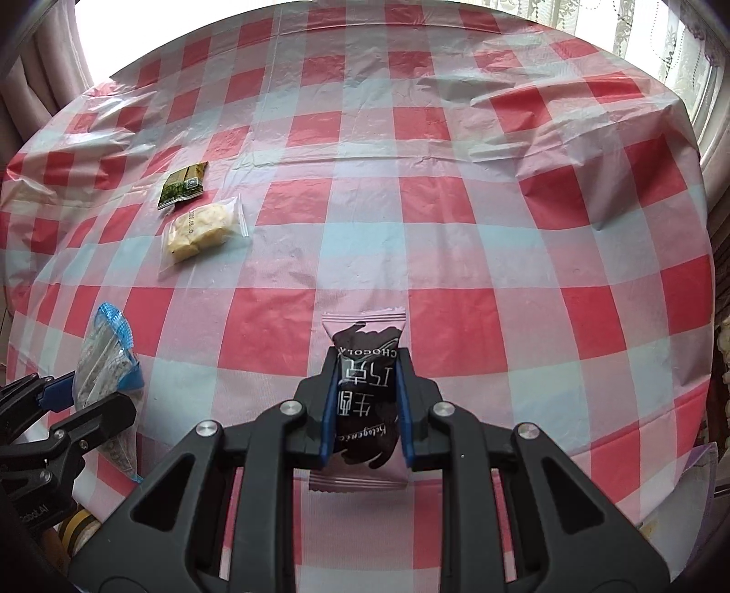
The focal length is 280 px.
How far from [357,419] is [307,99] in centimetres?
33.2

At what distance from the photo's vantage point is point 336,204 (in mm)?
210

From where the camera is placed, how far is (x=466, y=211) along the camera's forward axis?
204mm

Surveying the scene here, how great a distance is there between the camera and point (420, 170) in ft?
0.75

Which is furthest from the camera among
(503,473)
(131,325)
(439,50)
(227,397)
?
(439,50)

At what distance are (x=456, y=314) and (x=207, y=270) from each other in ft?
0.57

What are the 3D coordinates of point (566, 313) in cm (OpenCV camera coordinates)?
(13.5, 2.1, 15.7)

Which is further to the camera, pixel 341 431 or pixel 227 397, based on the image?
pixel 227 397

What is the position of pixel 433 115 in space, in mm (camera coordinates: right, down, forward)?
(68, -181, 258)

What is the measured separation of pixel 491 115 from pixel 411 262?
199 millimetres

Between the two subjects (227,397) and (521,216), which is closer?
(227,397)

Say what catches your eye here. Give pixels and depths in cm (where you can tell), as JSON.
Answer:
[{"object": "nut packet", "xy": [103, 356]}, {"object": "green packet", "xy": [184, 184], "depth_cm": 21.9}, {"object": "clear bag", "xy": [200, 230]}]

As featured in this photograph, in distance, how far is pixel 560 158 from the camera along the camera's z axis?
0.19 meters

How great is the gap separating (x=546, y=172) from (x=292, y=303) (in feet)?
0.77

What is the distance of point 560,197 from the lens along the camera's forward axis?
19.5 centimetres

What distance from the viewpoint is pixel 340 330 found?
0.392 ft

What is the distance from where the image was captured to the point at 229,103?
0.29 metres

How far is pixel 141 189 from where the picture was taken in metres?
0.25
